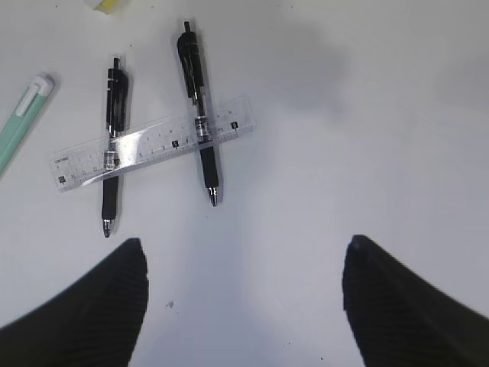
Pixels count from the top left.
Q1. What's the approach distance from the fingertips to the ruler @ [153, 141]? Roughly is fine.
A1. It's 19 centimeters.

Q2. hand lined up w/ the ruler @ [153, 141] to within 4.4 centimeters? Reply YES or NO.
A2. NO

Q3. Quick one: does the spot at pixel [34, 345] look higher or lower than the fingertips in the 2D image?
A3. In the 2D image, the spot at pixel [34, 345] appears lower than the fingertips.

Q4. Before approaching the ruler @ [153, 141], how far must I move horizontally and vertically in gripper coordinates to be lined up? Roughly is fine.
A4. Move the gripper 7 centimeters to the left and 3 centimeters down.

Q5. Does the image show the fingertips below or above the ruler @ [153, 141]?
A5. The fingertips appear below the ruler @ [153, 141] in the image.

